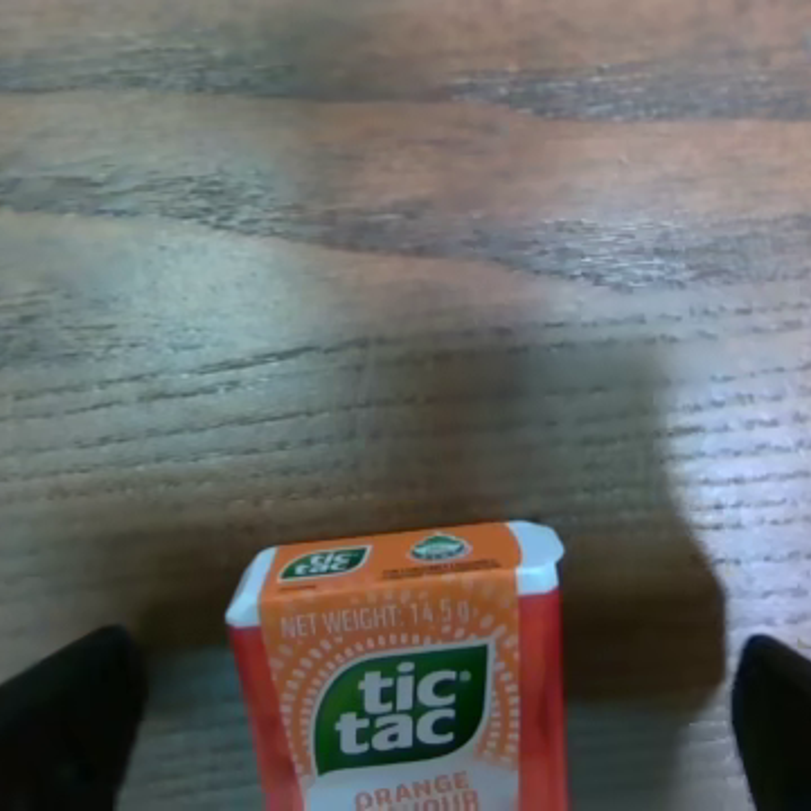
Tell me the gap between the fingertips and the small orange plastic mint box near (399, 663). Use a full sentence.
Right now, the small orange plastic mint box near (399, 663) is 1.5 cm from the gripper tips.
